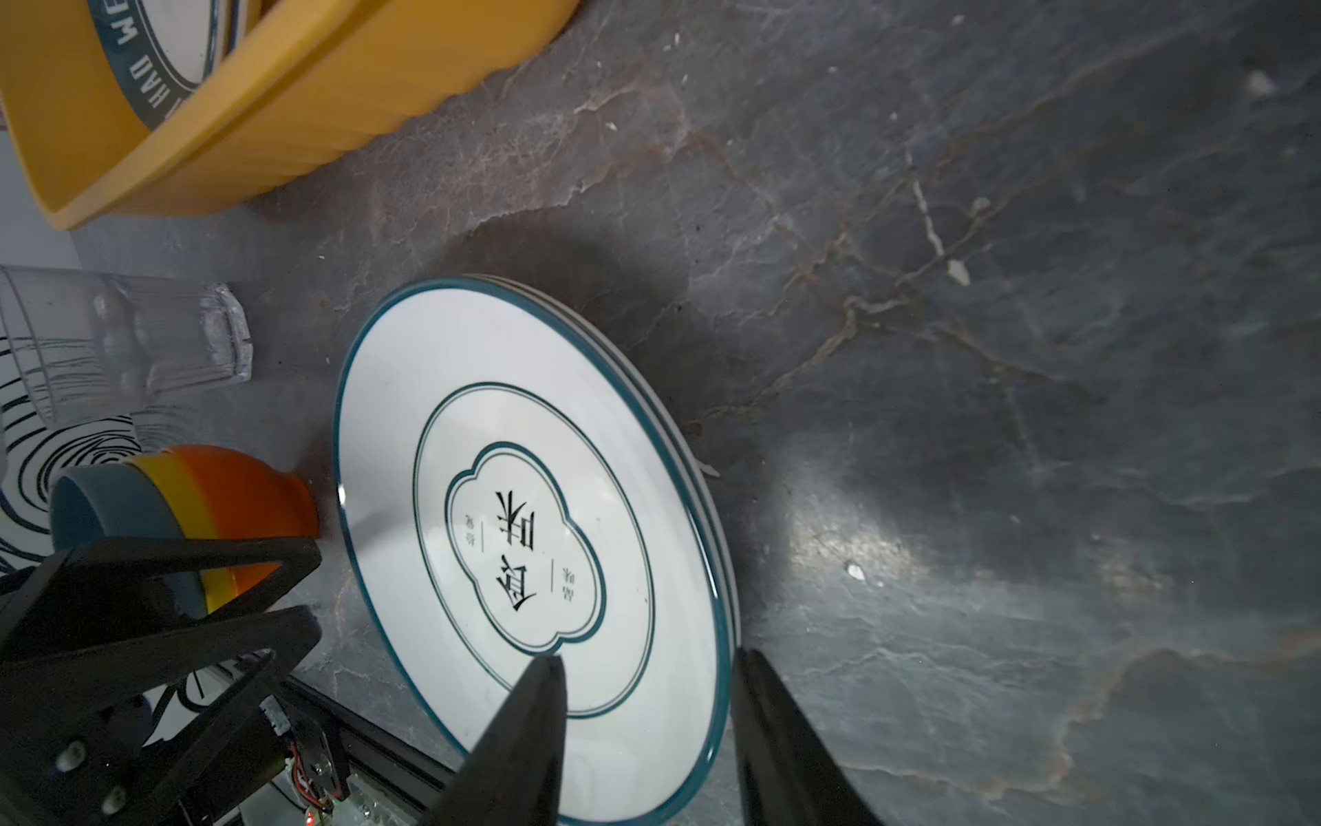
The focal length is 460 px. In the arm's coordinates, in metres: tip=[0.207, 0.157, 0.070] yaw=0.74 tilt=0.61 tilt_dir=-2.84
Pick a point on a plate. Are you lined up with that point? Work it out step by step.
Plate: at (530, 537)
Going straight down, the gripper lands at: (706, 590)
Offset right in the image ≈ -0.086 m
Offset up in the image ≈ -0.017 m, after correcting for the viewing angle (in raw pixels, the point is above the landing spot)
Image right, in the arm's axes = (cos(yaw), sin(yaw)) = (cos(0.74), sin(0.74)) = (0.738, 0.674)
Image up, in the arm's axes = (-sin(yaw), cos(yaw)) = (-0.674, 0.738)
Move = offset right × image right + offset up × image up = -0.086 × (0.738, 0.674) + (-0.017) × (-0.674, 0.738) = (-0.052, -0.071) m
Target = tip + move = (0.207, 0.157) + (-0.052, -0.071) = (0.155, 0.086) m
Length of the move = √((-0.052)² + (-0.071)²) = 0.088 m
Lined up (within 0.02 m)? 0.088 ≥ 0.02, so no
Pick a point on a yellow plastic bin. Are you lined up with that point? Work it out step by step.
Yellow plastic bin: at (336, 67)
Going straight down, the gripper lands at: (706, 590)
Offset right in the image ≈ -0.093 m
Offset up in the image ≈ 0.125 m
Image right, in the arm's axes = (cos(yaw), sin(yaw)) = (cos(0.74), sin(0.74)) = (0.738, 0.674)
Image up, in the arm's axes = (-sin(yaw), cos(yaw)) = (-0.674, 0.738)
Move = offset right × image right + offset up × image up = -0.093 × (0.738, 0.674) + 0.125 × (-0.674, 0.738) = (-0.153, 0.030) m
Target = tip + move = (0.207, 0.157) + (-0.153, 0.030) = (0.054, 0.187) m
Length of the move = √((-0.153)² + 0.030²) = 0.156 m
Lined up (within 0.02 m)? 0.156 ≥ 0.02, so no
